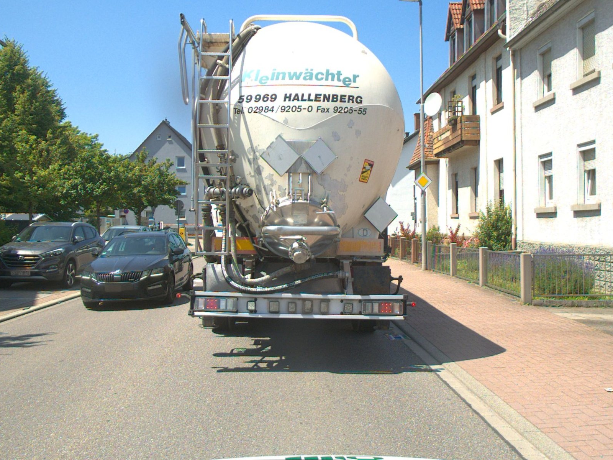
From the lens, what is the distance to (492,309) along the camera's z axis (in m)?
10.8

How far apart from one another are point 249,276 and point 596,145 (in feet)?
36.9

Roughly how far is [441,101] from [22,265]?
19.1 m

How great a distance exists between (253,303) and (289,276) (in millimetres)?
772

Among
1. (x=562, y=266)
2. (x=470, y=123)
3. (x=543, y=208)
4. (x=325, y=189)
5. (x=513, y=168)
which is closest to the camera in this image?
(x=325, y=189)

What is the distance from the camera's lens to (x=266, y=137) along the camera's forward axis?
6.59m

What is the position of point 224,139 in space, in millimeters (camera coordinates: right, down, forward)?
(-889, -935, 6712)

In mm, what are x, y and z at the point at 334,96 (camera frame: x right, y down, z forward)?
(297, -1354, 6550)

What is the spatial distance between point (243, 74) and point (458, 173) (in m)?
21.1

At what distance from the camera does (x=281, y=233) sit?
6282 millimetres

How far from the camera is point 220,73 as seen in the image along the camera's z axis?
22.2 ft

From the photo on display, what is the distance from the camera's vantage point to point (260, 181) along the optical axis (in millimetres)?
6662

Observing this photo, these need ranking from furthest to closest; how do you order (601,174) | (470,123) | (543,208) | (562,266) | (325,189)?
(470,123)
(543,208)
(601,174)
(562,266)
(325,189)

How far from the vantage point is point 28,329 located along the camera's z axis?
32.7ft

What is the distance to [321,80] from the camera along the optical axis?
657 cm

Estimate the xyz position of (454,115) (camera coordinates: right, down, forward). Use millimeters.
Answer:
(5710, -4193, 23911)

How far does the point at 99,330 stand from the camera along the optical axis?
9.44 m

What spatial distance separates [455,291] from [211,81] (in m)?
8.26

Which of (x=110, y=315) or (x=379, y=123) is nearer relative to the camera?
(x=379, y=123)

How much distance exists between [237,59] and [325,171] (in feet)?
5.10

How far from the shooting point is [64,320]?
1070 cm

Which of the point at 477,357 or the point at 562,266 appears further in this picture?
the point at 562,266

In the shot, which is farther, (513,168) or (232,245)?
(513,168)
